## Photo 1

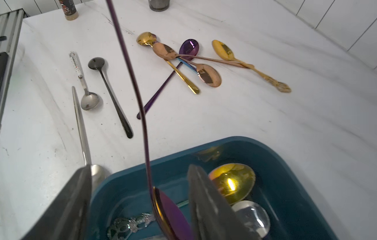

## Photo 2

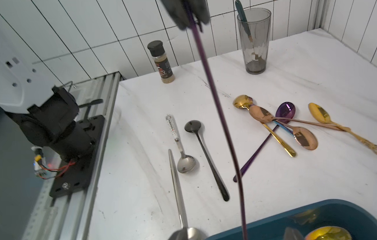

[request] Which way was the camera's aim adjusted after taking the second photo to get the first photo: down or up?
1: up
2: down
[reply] 2
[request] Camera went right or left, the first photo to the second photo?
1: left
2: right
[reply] 1
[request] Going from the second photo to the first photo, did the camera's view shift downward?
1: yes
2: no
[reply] 1
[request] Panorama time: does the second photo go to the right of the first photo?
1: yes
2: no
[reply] 2
